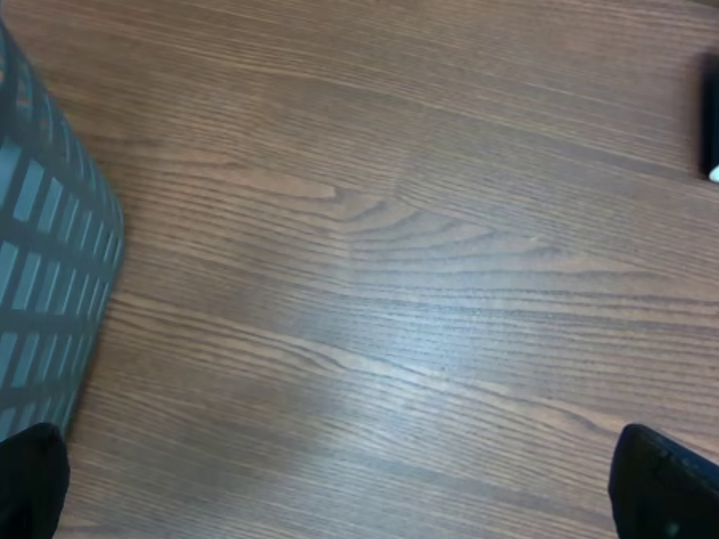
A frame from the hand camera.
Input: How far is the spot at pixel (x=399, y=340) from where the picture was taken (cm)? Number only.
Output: 39.8
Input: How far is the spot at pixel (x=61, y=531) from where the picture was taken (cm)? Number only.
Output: 35.2
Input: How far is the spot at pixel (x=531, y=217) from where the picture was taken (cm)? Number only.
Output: 42.5
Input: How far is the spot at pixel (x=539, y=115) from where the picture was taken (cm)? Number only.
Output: 44.0
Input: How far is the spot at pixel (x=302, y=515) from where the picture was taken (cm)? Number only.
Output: 37.1
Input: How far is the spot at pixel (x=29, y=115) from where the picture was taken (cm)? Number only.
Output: 20.5
